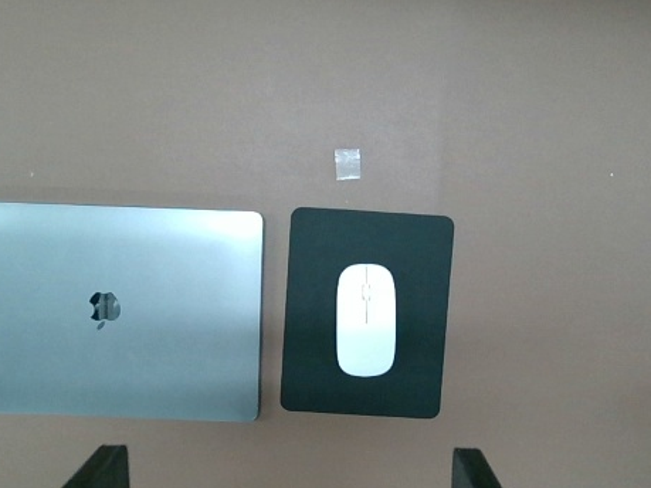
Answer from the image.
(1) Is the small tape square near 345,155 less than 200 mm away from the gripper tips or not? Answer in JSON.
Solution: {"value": false}
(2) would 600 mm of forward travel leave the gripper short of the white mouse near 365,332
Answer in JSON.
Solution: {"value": false}
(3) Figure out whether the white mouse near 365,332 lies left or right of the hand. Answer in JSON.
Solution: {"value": "right"}
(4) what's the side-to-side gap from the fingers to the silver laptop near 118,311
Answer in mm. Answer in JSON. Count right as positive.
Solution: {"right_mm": -193}
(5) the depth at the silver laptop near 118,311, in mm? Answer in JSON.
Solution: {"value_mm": 535}
